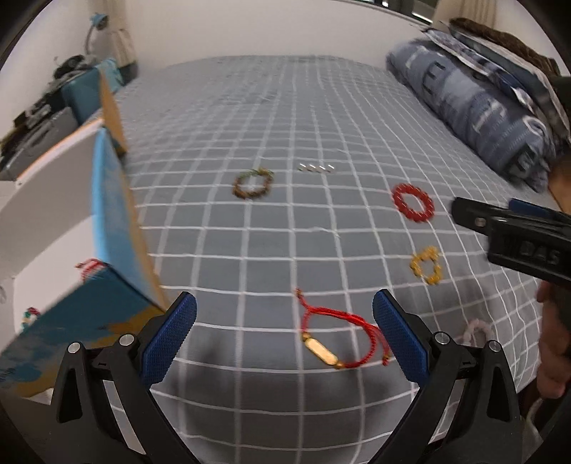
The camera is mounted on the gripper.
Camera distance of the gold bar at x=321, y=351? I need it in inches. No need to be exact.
That's 6 in.

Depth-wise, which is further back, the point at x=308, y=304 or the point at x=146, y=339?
My answer is the point at x=308, y=304.

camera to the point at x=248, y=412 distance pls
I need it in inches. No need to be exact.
Its depth is about 5 in.

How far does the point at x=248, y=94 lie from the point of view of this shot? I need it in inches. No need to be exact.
About 23 in from the camera.

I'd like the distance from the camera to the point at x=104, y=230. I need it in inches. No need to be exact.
Its depth is about 4 in.

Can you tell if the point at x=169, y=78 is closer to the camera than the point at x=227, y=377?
Nope.

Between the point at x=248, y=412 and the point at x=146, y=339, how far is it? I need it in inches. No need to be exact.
5 in

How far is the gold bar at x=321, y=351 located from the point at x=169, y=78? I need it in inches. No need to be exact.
That's roughly 45 in.

